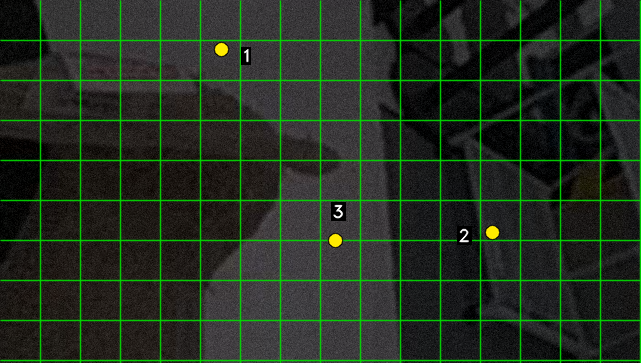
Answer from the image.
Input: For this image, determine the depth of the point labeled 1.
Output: 0.48 meters.
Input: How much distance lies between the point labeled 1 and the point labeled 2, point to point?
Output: 1.73 meters.
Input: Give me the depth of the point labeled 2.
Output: 2.12 meters.
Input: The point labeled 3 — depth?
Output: 0.47 meters.
